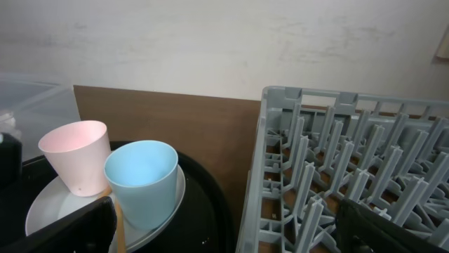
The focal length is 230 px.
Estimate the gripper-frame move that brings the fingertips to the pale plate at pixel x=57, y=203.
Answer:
Left: 216 millimeters, down: 143 millimeters and forward: 152 millimeters.
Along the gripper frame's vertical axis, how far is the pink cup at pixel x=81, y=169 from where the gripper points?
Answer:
Down: 92 millimeters.
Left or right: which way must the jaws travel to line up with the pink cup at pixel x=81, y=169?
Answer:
Left.
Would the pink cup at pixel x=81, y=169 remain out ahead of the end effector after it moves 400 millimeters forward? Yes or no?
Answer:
No.
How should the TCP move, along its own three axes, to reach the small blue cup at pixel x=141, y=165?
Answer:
Left: 100 millimeters, down: 88 millimeters and forward: 160 millimeters.
